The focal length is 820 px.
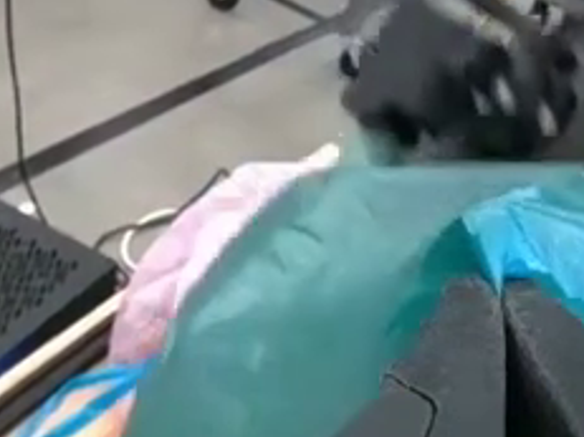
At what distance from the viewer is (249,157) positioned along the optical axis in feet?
7.674

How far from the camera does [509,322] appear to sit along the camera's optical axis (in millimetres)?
87

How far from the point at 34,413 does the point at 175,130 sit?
1767mm

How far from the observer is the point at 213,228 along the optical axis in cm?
70.1

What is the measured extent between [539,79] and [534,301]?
174mm

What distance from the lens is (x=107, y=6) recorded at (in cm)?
286.7

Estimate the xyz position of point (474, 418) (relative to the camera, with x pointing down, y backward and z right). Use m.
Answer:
(0.016, -0.067, 0.015)

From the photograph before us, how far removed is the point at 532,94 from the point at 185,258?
0.473 m

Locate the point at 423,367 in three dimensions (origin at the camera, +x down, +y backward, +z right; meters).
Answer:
(0.014, -0.077, 0.012)

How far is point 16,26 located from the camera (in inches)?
103.84

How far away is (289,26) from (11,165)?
1.269 meters

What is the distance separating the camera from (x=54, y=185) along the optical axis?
6.867 ft

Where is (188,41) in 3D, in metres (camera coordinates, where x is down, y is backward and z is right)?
(-0.591, -2.788, -0.334)

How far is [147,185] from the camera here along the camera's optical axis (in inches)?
85.20

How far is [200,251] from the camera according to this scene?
679 millimetres

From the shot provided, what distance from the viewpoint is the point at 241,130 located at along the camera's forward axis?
2448mm
